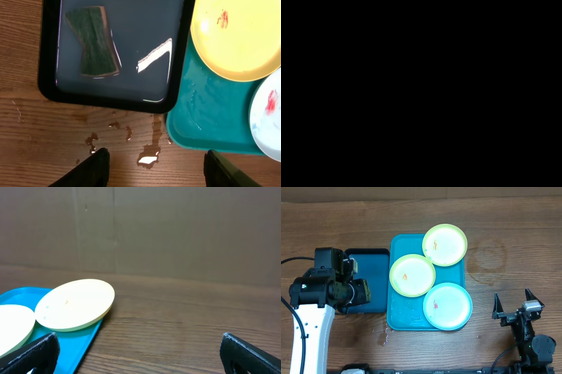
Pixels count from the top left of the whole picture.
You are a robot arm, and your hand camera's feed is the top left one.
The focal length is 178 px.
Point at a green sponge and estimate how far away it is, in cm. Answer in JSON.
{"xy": [94, 42], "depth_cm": 23.6}
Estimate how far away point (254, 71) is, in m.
0.294
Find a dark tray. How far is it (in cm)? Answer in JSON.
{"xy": [146, 29], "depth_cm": 26.5}
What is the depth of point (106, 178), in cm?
9.0
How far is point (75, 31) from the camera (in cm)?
23.3
